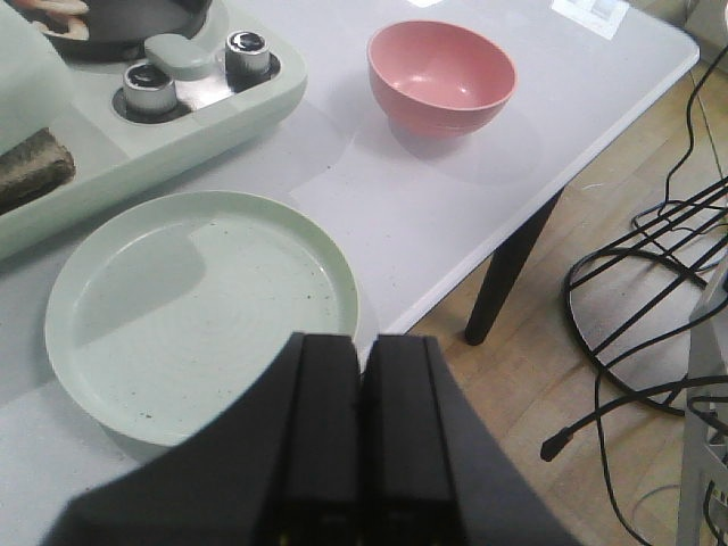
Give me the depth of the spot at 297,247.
16.0 in
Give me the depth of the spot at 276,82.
17.1 in
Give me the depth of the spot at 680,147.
78.4 in
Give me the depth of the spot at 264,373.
3.7 in
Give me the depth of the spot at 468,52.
21.3 in
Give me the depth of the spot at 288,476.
2.9 in
